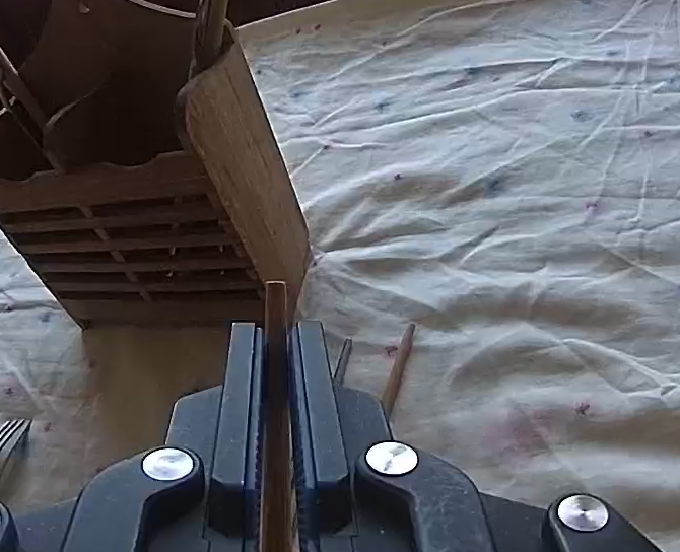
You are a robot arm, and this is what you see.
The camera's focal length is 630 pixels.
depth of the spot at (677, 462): 0.21 m
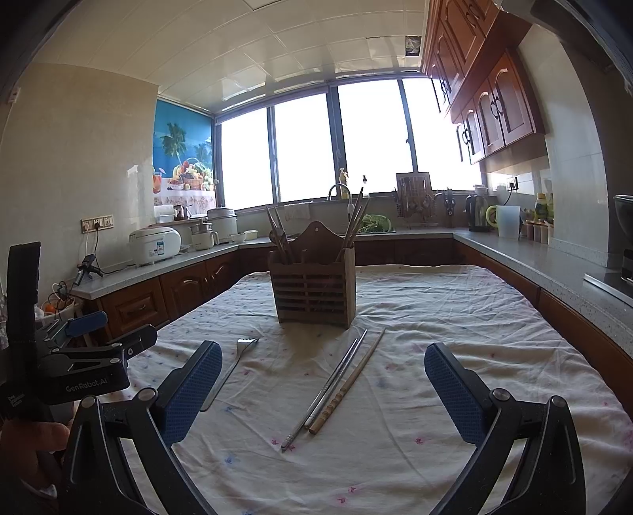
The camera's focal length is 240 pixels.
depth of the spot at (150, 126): 1.29 m
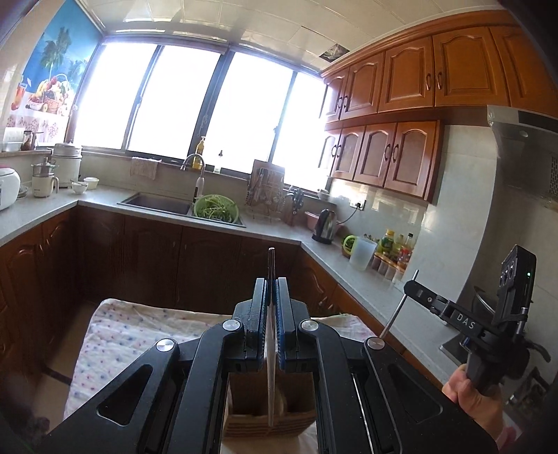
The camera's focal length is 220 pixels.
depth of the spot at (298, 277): 1.27 m
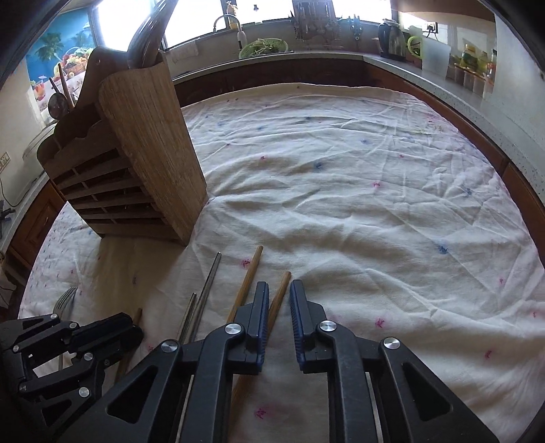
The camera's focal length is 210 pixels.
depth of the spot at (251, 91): 0.33 m
